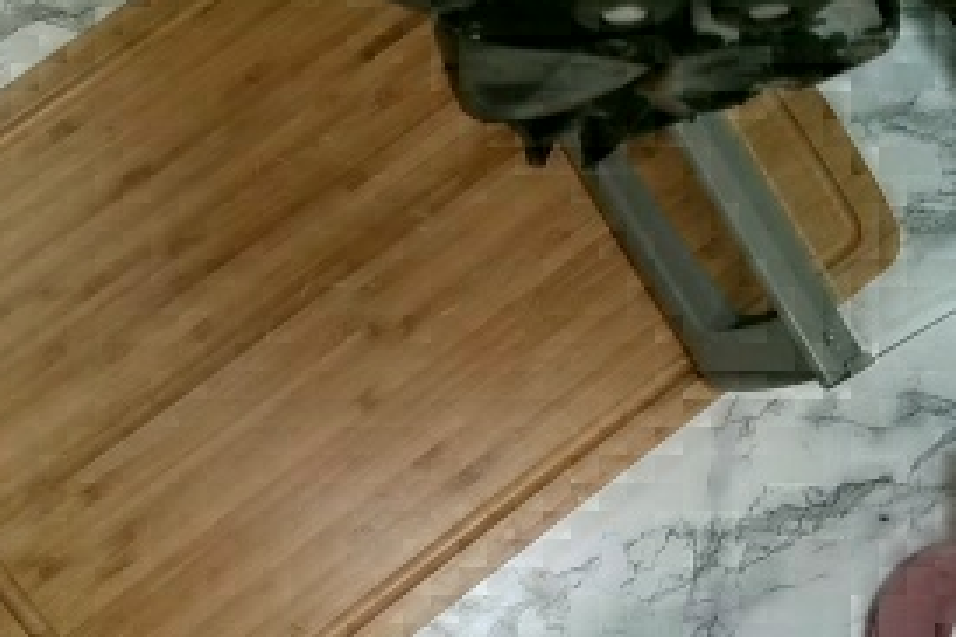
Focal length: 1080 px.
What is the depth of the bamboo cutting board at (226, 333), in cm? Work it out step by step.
Actual size ≈ 29.2 cm
Edge pixels: (39, 67), (426, 617)
Size in pixels = √((426 - 39)² + (617 - 67)²) = 673 px
Depth = focal length × actual size / size in pixels = 1080 × 29.2 / 673 = 46.9 cm
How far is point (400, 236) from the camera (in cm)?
46.5
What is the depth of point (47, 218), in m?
0.468
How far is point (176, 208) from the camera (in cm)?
46.8
